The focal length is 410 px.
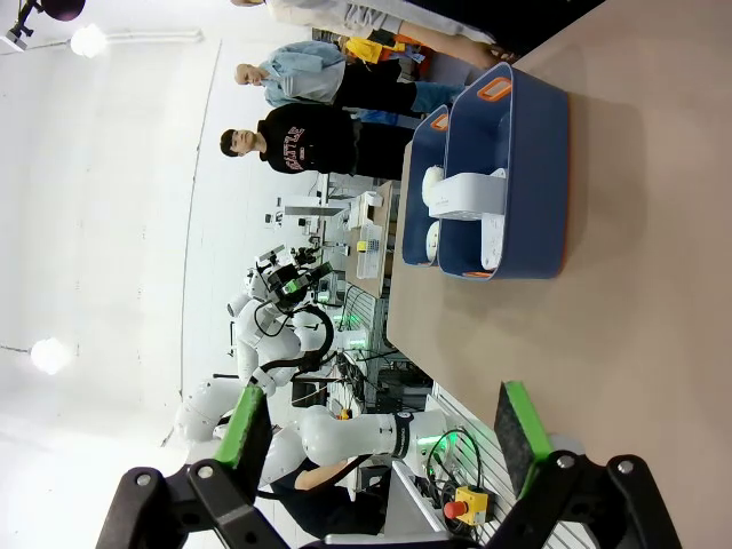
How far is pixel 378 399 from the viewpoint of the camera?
249.5cm

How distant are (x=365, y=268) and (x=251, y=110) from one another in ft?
11.903

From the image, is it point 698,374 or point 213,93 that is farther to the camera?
point 213,93

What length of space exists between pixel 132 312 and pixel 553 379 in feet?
17.474

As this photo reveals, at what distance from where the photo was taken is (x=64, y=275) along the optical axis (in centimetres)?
435.5

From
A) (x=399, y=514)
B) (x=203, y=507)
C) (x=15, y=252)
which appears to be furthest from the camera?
(x=15, y=252)

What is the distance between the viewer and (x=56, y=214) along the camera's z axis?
4.256 meters

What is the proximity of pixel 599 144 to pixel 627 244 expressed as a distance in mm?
124

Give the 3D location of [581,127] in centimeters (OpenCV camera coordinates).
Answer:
(26.2, -18.9, 43.4)

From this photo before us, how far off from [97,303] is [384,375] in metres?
4.073

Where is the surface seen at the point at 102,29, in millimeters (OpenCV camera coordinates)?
(-3581, -3430, 4020)

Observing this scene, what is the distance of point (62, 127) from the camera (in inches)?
163.27

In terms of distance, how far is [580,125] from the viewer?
0.434 m

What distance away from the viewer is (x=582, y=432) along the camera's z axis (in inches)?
15.59

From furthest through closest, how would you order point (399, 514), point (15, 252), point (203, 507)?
point (15, 252)
point (399, 514)
point (203, 507)

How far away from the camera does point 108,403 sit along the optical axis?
4.622 m

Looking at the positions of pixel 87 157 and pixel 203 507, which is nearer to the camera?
pixel 203 507

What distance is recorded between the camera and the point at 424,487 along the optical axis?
1138mm

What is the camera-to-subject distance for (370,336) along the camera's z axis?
7.612ft

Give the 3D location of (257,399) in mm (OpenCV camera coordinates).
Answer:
(-37, 40, 134)

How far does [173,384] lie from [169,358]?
1.161ft

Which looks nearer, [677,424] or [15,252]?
[677,424]

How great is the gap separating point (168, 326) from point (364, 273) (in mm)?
3573
